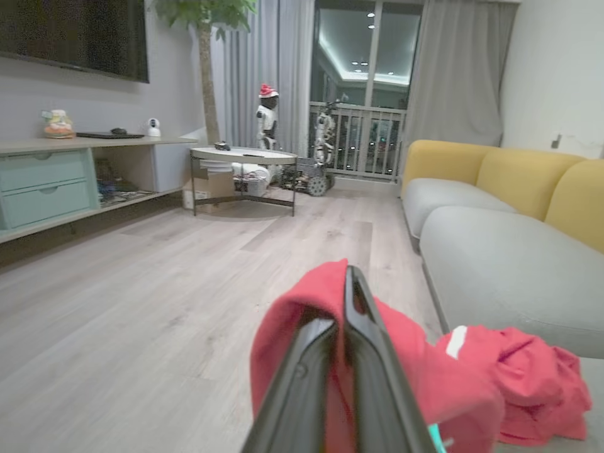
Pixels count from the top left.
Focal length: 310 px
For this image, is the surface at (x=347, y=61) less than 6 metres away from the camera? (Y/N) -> Y
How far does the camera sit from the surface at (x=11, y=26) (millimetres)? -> Maybe 1561 millimetres.
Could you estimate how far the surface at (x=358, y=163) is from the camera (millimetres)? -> 3941 millimetres.
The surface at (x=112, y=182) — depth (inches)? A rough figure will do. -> It's about 85 inches away.
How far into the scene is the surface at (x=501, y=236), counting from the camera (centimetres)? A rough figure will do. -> I'd say 106 centimetres.
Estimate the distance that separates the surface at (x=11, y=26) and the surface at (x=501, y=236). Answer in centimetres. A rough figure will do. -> Around 235 centimetres.
